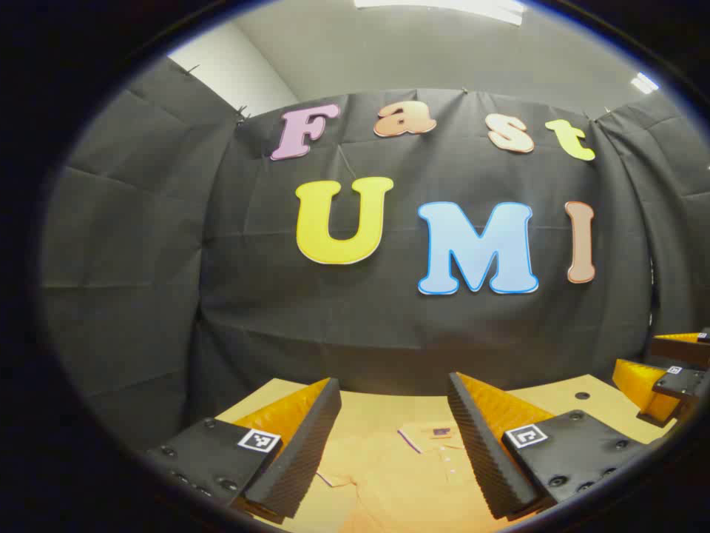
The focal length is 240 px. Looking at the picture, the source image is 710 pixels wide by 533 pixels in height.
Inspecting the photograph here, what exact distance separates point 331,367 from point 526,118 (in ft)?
4.431

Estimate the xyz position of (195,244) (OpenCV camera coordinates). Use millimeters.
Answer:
(-719, -113, 879)

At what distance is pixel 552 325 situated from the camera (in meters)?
0.538

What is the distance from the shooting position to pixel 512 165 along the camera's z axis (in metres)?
0.618

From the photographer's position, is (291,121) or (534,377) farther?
(291,121)

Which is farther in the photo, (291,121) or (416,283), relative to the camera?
(291,121)

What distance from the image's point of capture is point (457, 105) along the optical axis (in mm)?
695

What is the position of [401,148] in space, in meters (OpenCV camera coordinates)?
(0.148, -0.481, 0.738)

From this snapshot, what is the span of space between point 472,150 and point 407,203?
1.117 ft

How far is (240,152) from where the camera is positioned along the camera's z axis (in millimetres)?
911

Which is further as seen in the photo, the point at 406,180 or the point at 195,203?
the point at 195,203

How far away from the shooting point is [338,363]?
0.713m

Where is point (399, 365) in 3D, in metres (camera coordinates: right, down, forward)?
(0.128, 0.349, 0.666)

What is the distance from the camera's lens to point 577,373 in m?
0.477

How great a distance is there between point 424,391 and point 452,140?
3.229 ft

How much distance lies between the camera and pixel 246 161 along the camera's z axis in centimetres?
89.3

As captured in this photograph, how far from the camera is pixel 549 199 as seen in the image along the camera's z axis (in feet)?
1.865

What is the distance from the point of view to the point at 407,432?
1.351 feet

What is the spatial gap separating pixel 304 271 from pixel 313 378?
16.58 inches

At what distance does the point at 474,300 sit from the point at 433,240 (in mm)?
237

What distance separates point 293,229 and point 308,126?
548 millimetres
